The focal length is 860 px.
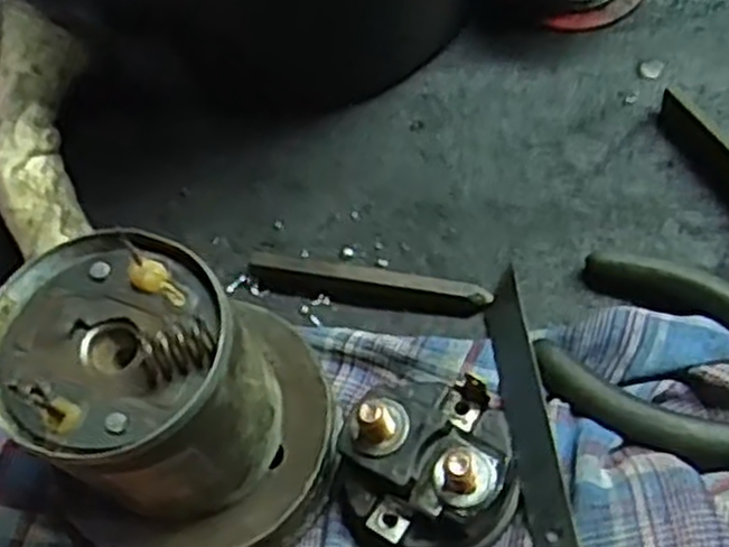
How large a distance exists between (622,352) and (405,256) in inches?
2.94

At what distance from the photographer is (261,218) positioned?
0.920ft

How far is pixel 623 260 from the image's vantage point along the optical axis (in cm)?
24.1

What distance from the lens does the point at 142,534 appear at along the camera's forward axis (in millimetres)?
217

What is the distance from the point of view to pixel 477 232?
26.7 centimetres

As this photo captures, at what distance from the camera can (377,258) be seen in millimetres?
269

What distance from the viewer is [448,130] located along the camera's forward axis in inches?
11.03

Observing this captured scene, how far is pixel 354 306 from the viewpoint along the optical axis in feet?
0.87

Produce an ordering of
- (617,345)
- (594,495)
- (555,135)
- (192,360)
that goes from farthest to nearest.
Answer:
(555,135) → (617,345) → (594,495) → (192,360)

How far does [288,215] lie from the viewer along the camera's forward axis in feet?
0.92

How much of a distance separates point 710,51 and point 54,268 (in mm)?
211

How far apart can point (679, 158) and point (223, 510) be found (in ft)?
0.56

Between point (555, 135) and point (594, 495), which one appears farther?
point (555, 135)

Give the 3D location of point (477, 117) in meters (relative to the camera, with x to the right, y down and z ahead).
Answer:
(0.037, -0.050, 0.280)

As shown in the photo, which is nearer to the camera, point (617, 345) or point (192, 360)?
point (192, 360)

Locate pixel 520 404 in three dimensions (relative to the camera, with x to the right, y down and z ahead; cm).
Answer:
(4.2, 3.5, 22.8)

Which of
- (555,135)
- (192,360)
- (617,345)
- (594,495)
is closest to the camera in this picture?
(192,360)

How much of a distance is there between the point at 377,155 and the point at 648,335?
0.10 m

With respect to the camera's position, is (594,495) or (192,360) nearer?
(192,360)

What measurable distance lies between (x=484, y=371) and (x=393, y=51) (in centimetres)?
10.8

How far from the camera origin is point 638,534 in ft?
0.65

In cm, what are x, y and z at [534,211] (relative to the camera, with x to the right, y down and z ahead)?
(5.3, -1.9, 26.6)

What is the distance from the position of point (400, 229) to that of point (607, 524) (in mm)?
114
